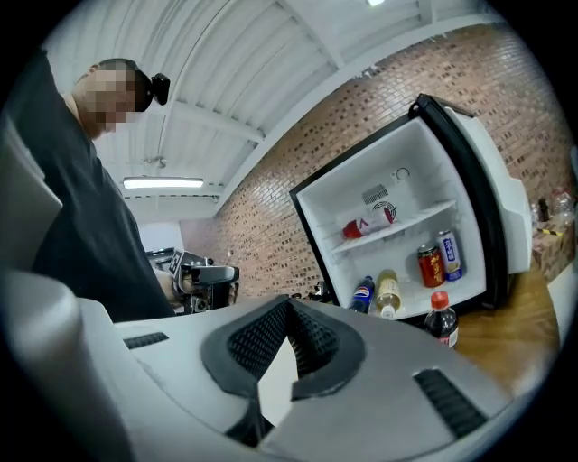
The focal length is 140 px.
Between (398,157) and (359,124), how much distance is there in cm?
120.1

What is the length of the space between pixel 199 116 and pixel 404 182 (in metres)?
2.067

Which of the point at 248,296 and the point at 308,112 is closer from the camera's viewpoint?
the point at 308,112

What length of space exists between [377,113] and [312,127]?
78.1cm

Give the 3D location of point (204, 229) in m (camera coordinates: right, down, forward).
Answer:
(-2.598, 0.041, 3.877)

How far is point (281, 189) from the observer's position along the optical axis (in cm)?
187.8

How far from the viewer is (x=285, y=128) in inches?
66.17

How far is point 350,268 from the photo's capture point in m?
0.504

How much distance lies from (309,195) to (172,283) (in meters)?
0.469

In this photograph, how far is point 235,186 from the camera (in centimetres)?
253.0

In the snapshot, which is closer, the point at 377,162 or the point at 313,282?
the point at 377,162

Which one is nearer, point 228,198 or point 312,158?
point 312,158

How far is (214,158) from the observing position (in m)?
2.096

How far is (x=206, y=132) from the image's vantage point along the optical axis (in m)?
1.550

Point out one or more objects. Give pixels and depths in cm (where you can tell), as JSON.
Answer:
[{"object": "yellow bottle", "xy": [389, 290], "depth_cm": 30.9}, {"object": "blue can", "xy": [449, 254]}, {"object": "red can", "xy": [431, 265]}]

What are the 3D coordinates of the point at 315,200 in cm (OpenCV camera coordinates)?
(10.5, -10.4, 50.2)

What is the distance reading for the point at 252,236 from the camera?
7.889 feet

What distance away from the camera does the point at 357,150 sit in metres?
0.308
